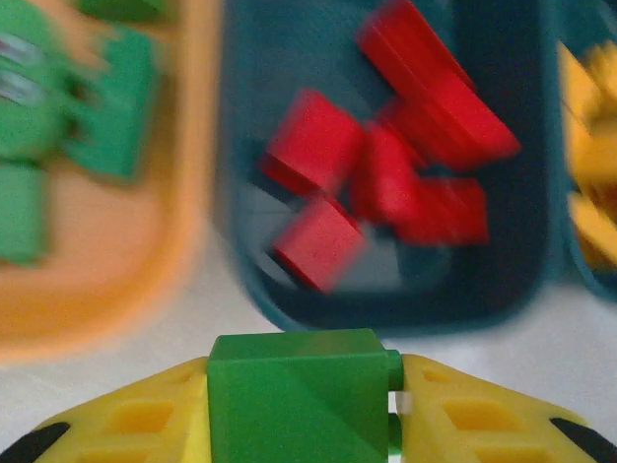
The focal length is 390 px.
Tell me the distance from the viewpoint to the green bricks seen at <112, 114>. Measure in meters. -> 0.158 m
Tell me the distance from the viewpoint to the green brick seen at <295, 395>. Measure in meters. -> 0.077 m
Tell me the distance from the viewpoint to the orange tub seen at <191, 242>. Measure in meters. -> 0.135 m
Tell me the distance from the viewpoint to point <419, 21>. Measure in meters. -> 0.222 m
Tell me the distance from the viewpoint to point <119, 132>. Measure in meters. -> 0.159 m
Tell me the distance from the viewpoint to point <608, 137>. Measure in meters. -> 0.256 m
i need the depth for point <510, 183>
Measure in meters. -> 0.214 m
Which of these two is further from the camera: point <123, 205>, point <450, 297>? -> Point <450, 297>
